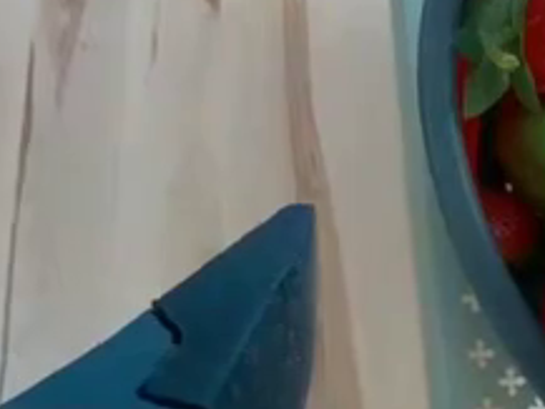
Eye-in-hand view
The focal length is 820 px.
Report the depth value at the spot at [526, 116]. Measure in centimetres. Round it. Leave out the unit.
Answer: 19
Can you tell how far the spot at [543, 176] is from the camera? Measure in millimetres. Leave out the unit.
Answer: 190
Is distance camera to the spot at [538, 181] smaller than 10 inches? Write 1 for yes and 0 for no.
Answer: 1
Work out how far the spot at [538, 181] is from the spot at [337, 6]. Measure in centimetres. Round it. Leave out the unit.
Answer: 25
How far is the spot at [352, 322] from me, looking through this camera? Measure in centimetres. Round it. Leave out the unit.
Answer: 37
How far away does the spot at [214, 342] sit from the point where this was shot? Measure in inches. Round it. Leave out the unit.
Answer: 3
